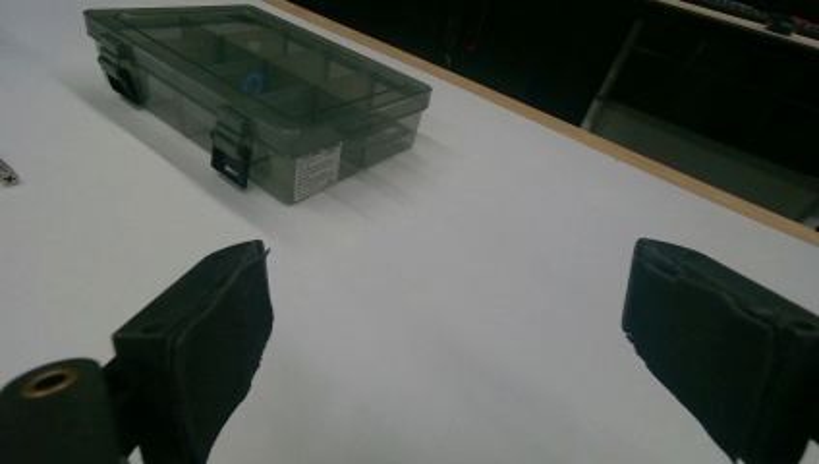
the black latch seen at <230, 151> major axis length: 40 millimeters
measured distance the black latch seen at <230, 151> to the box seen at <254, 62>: 88 millimeters
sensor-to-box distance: 278 millimeters
